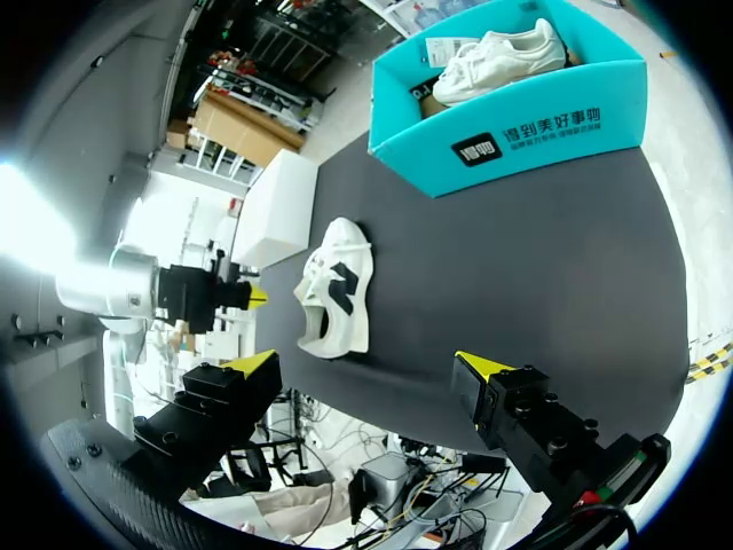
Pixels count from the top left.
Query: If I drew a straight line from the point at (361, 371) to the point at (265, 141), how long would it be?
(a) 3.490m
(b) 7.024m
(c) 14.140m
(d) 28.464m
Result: (a)
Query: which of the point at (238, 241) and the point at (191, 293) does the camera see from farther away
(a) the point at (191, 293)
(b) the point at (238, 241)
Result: (b)
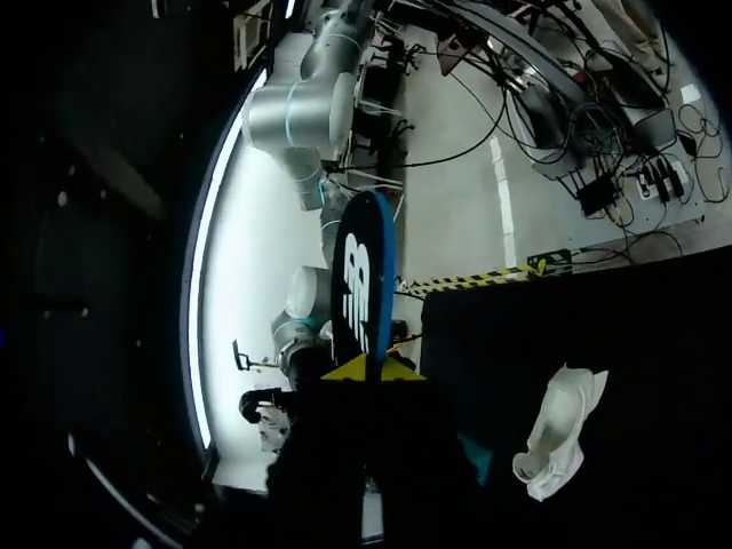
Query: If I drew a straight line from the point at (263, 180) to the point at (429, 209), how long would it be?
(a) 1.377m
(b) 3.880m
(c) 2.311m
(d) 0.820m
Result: (c)
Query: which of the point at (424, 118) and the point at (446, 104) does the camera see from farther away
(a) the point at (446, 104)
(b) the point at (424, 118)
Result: (b)
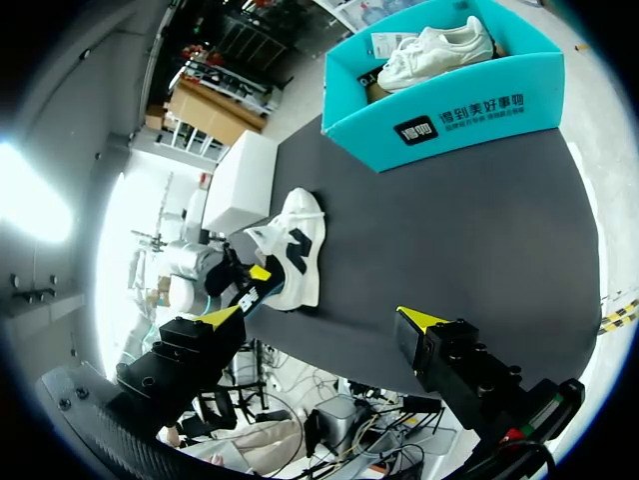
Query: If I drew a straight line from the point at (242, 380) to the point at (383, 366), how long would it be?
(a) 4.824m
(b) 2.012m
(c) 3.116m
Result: (b)
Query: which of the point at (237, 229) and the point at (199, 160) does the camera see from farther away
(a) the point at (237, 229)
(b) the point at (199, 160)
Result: (b)
